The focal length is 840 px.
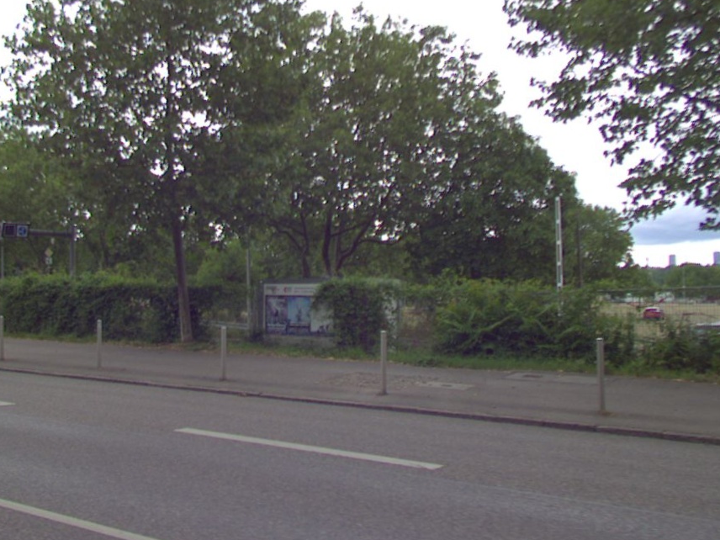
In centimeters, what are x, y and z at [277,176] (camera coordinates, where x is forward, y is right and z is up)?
(1930, -191, 211)

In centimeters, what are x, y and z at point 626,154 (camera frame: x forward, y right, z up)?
(1516, 446, 192)

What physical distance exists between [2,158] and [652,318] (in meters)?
51.7

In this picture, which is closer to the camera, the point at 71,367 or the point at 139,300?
the point at 71,367

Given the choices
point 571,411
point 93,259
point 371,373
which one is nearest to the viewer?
point 571,411

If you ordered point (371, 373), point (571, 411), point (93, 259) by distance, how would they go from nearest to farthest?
point (571, 411) < point (371, 373) < point (93, 259)

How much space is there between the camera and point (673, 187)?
1611 cm

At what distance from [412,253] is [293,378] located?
945 inches

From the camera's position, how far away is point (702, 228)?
13.1 m

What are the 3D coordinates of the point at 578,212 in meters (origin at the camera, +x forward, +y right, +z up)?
(35.40, 8.59, 2.25)

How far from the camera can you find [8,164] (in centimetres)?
5891

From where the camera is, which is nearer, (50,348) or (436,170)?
(50,348)

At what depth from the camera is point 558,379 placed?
13848 millimetres

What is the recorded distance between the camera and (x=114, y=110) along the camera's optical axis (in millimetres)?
17110

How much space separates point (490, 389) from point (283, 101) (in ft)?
34.2

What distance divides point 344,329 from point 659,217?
6389 mm

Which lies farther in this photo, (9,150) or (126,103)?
(9,150)

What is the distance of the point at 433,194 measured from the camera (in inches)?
1348

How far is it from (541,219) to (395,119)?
311 inches

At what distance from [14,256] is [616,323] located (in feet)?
173

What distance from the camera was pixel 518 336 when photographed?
16.4 metres

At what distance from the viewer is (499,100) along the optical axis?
125ft

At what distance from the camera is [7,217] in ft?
177
